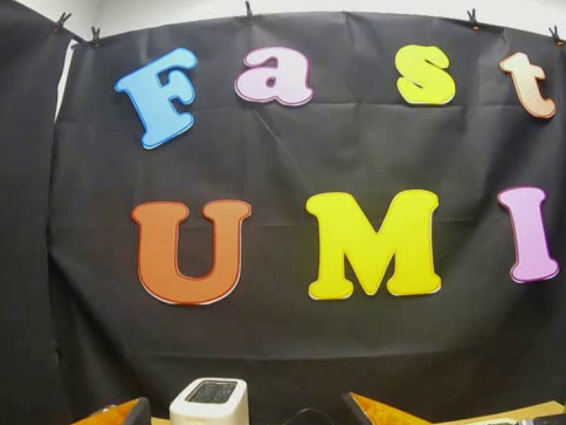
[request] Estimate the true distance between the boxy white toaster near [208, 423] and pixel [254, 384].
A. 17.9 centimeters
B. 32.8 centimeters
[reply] B
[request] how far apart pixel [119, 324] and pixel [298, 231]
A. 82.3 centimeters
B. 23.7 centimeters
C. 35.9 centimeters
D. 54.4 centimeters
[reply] D
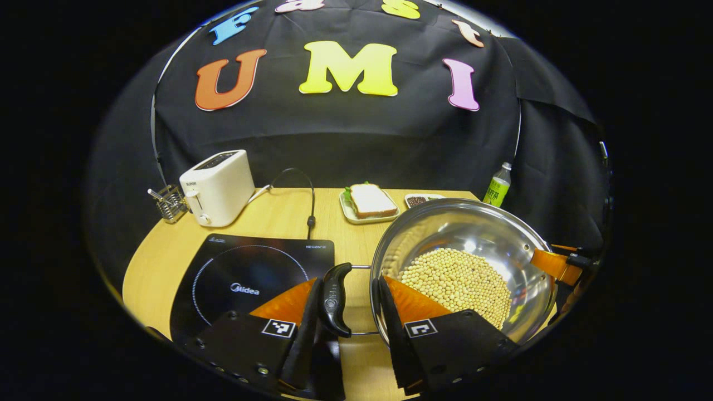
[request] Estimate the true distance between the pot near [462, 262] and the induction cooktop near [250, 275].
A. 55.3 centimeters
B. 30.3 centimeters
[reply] B
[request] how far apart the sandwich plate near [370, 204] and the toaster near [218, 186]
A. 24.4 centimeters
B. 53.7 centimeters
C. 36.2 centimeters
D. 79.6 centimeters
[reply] C
